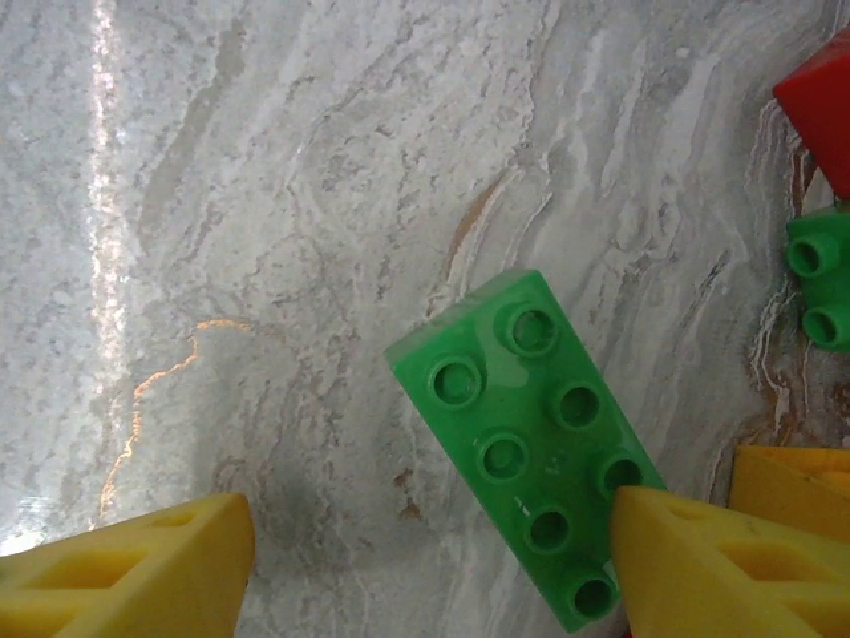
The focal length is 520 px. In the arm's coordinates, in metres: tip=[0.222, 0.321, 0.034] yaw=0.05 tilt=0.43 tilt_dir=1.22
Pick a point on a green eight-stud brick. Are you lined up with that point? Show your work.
Green eight-stud brick: at (531, 425)
Where the gripper would land: (417, 481)
Gap right in the image ≈ 0.018 m
Gap up in the image ≈ 0.016 m
Image right, in the arm's axes = (cos(yaw), sin(yaw)) = (cos(0.05), sin(0.05)) = (0.999, 0.050)
Image up, in the arm's axes = (-sin(yaw), cos(yaw)) = (-0.050, 0.999)
Move = gap right × image right + gap up × image up = 0.018 × (0.999, 0.050) + 0.016 × (-0.050, 0.999) = (0.017, 0.017) m
Target = tip + move = (0.222, 0.321) + (0.017, 0.017) = (0.239, 0.338) m
Length of the move = √(0.017² + 0.017²) = 0.024 m
Lined up (within 0.02 m)? 0.024 ≥ 0.02, so no
